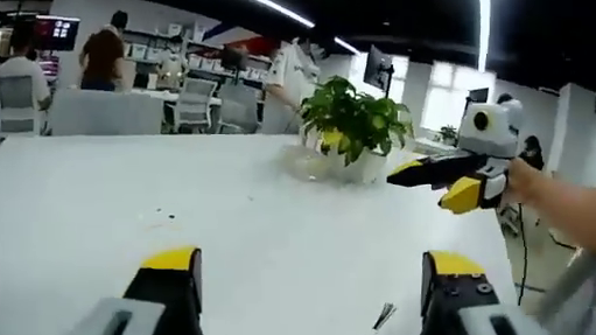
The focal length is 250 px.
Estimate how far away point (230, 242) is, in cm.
35.6
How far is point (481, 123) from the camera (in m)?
0.263
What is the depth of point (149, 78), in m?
4.048
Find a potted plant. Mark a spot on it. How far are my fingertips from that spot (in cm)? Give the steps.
Where the fingertips would meet: pixel (311, 232), depth ≈ 12.4 cm
Potted plant: pixel (358, 127), depth ≈ 75.1 cm
Ahead = object depth - fingertip depth = 75.1 - 12.4 = 62.7 cm
Right of the fingertips ≈ 13.1 cm
Down from the fingertips ≈ -7.9 cm
Distance = √(ahead² + right² + down²) = √(62.7² + 13.1² + (-7.9)²) = 64.5 cm
